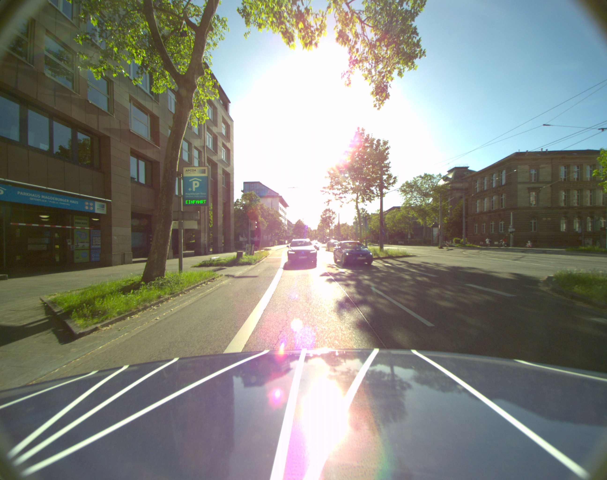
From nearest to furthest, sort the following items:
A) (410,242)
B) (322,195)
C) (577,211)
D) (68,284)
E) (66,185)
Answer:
(68,284) < (66,185) < (322,195) < (577,211) < (410,242)

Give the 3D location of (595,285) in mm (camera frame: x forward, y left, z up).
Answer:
(5900, -8044, -1190)

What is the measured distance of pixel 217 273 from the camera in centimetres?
1094

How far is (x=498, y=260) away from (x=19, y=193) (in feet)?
83.1

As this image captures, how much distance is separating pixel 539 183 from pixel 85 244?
6357cm

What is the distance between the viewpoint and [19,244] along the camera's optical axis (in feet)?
36.8

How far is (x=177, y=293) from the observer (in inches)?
253

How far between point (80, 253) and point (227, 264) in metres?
8.96

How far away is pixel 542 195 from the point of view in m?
39.3

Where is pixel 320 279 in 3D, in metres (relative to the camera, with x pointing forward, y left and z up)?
(9.14, -0.66, -1.57)

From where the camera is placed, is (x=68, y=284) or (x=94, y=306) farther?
(x=68, y=284)

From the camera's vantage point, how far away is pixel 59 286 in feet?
24.6

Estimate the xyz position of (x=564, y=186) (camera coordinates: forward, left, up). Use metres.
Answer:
(39.36, -47.97, 10.22)

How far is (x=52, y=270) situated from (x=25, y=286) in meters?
5.18

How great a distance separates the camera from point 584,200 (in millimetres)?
39142

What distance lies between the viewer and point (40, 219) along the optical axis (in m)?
14.4

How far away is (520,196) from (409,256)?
39.8 metres

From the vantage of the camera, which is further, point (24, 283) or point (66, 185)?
point (66, 185)

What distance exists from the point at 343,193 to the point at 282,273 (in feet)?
53.0

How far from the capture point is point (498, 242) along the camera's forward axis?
39.5 meters

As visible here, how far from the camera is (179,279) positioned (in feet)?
24.2

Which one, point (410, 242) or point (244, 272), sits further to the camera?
point (410, 242)

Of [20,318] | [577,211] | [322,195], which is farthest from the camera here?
[577,211]
